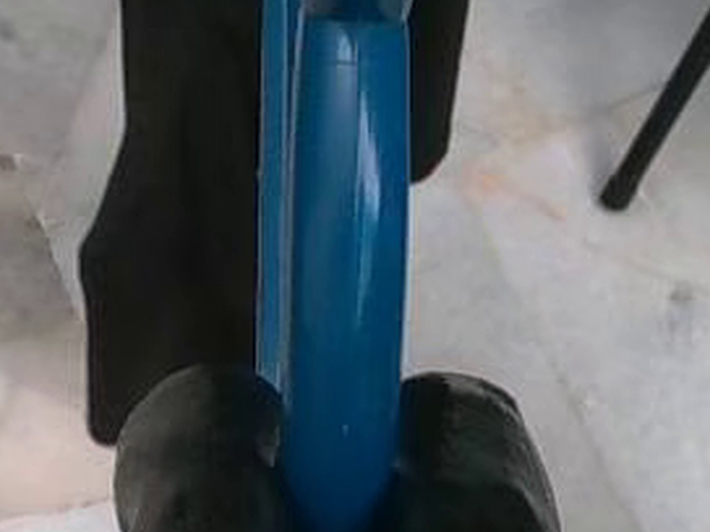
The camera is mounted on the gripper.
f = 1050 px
Measured from the camera, is the surface at (335, 32) farther than the surface at (40, 488)? Reply YES or NO.
Answer: NO
From the surface at (11, 269), how far is the surface at (698, 436)?
Answer: 0.524 m
Depth reading at the surface at (510, 19)?
Answer: 0.907 m
Of the two, the surface at (586, 110) and the surface at (369, 176), which is closest to the camera?
Answer: the surface at (369, 176)
distance the surface at (369, 176) and the surface at (510, 19)
Answer: 0.861 m
Please determine how far apart the surface at (586, 110) and the surface at (335, 32) are.
Answer: 0.830 m
